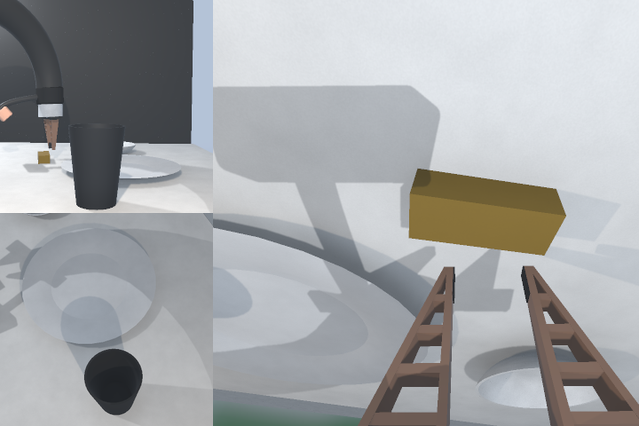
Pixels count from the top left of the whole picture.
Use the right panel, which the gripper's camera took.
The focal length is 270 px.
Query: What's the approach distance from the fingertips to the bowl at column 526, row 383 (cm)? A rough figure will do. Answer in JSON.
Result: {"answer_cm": 3}
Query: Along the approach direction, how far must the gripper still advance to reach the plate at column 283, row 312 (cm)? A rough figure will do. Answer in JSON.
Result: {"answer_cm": 3}
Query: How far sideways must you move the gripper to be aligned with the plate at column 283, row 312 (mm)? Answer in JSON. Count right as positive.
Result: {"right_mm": -154}
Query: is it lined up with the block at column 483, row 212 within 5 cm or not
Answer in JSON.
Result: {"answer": true}
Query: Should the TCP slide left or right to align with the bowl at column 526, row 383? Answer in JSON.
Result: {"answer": "right"}
